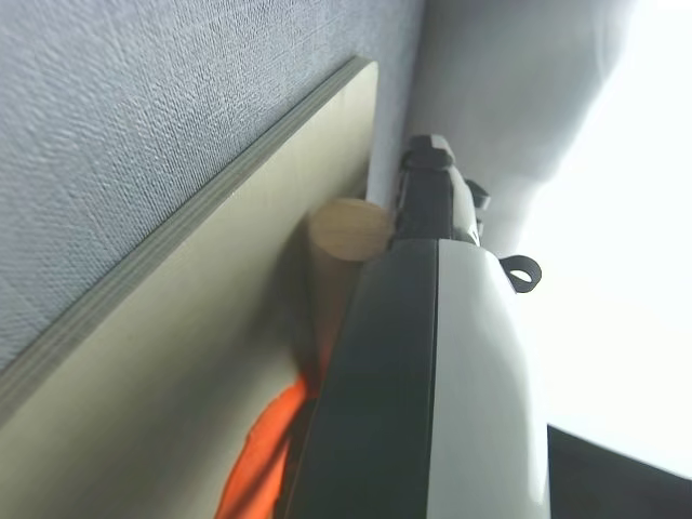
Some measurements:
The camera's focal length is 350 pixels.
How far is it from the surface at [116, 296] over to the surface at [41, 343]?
11 millimetres.
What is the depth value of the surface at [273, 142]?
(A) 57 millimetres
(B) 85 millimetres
B
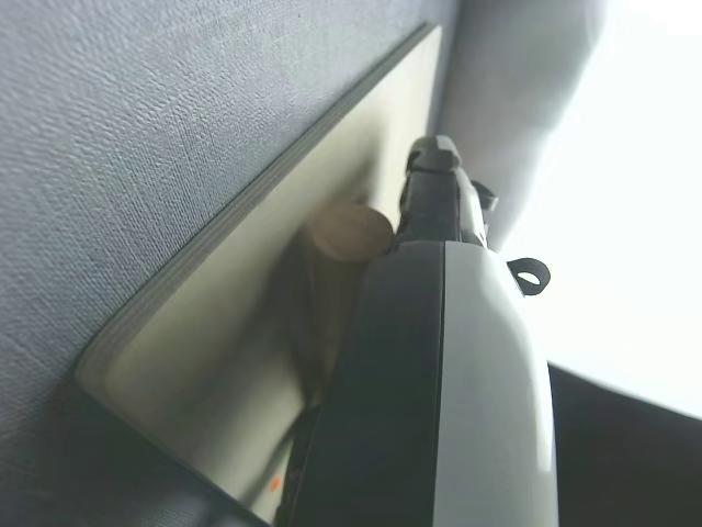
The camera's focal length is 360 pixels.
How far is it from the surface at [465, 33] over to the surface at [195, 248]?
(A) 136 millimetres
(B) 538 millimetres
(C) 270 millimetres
C
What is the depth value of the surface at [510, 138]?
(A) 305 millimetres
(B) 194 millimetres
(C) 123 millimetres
A
